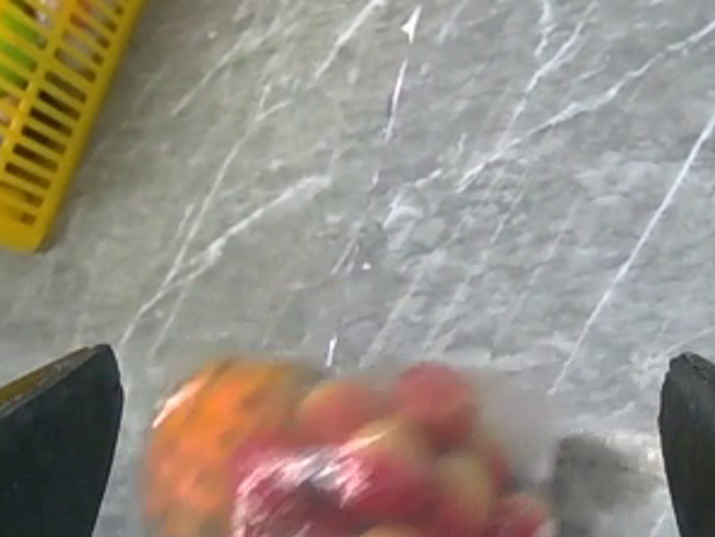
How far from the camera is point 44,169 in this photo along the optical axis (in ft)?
2.291

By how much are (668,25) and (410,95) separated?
6.15 inches

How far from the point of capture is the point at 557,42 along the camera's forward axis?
52.2 centimetres

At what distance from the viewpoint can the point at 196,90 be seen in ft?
2.239

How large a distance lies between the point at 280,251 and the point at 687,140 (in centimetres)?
24.9

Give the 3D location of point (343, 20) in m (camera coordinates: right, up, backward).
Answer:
(-0.009, 0.164, -0.626)

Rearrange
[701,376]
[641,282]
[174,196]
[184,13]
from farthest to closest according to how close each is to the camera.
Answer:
[184,13]
[174,196]
[641,282]
[701,376]

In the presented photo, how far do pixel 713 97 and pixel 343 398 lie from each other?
23.5 cm

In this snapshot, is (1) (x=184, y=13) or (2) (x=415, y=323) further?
(1) (x=184, y=13)

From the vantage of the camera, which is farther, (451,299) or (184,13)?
(184,13)

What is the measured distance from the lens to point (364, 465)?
1.220 ft

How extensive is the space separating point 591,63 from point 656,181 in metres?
0.085

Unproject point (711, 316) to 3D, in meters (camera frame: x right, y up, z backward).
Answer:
(0.160, -0.022, -0.419)

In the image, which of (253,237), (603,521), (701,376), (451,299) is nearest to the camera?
(701,376)

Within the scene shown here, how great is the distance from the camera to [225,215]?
2.032 ft

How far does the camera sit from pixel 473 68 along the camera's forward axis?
0.549 metres

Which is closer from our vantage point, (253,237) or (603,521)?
(603,521)

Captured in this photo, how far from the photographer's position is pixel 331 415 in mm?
399

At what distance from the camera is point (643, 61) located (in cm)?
48.6

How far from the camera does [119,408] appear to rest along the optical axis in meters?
0.158

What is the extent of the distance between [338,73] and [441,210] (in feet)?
0.459

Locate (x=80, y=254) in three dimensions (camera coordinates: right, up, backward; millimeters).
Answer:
(-197, 11, -689)

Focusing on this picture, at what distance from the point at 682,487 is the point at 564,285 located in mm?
336
